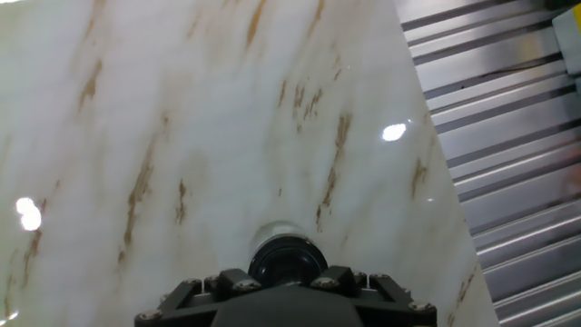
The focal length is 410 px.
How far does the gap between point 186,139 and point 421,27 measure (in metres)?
0.28

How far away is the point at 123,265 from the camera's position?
0.41 meters

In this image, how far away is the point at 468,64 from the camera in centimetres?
46.0

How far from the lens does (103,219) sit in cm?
41.3

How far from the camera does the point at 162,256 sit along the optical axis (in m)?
0.42

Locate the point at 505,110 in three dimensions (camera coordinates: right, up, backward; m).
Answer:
(0.237, 0.055, -0.462)

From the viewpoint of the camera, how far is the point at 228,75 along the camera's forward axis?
43.2cm

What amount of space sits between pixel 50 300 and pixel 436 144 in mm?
426

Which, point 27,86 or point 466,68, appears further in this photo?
point 466,68

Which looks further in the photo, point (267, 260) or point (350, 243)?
point (350, 243)

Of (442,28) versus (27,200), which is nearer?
(27,200)

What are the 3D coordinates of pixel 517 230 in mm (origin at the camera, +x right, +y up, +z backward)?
(249, -78, -458)

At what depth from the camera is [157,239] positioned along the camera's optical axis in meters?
0.42

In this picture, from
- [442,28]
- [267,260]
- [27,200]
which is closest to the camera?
[267,260]

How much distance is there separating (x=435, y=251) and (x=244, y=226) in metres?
0.21

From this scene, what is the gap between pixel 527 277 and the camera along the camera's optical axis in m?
0.46

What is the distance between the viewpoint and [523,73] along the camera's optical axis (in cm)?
46.6

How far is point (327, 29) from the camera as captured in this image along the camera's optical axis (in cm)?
44.4

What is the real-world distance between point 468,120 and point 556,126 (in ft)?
0.34

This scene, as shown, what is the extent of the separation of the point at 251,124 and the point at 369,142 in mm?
128

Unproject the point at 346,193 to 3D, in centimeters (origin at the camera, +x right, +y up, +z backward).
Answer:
(5.7, -3.7, -43.9)

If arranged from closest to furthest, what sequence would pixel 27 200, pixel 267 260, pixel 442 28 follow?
pixel 267 260
pixel 27 200
pixel 442 28

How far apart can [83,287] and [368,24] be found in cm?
40.0
